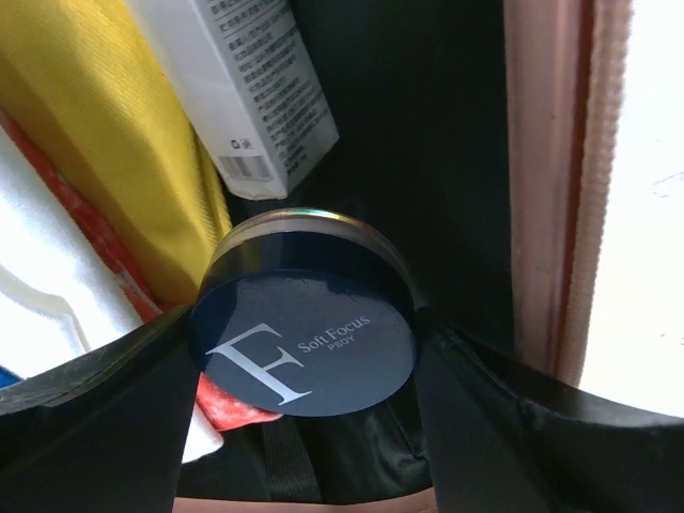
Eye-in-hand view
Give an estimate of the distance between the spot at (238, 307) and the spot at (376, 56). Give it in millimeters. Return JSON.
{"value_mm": 83}
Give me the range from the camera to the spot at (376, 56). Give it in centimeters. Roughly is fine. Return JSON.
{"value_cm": 14}
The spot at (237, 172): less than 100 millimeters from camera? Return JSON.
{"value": false}
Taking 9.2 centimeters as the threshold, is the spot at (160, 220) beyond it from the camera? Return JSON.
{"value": true}
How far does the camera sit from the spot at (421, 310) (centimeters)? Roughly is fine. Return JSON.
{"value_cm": 14}
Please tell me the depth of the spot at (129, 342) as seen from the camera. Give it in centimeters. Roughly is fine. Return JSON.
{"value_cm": 11}
